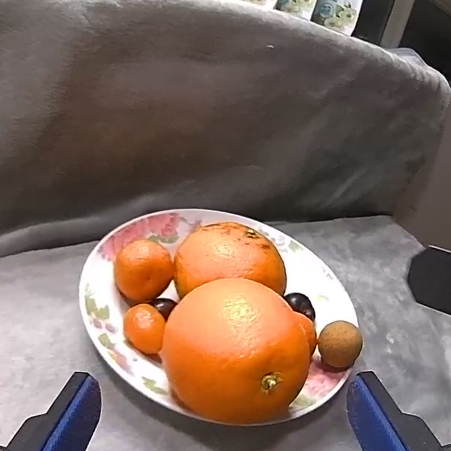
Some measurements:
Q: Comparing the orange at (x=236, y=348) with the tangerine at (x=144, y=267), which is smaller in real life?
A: The tangerine
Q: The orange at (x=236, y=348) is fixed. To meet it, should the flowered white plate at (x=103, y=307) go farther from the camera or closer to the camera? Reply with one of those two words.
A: Closer
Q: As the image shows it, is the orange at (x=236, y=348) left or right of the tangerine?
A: Right
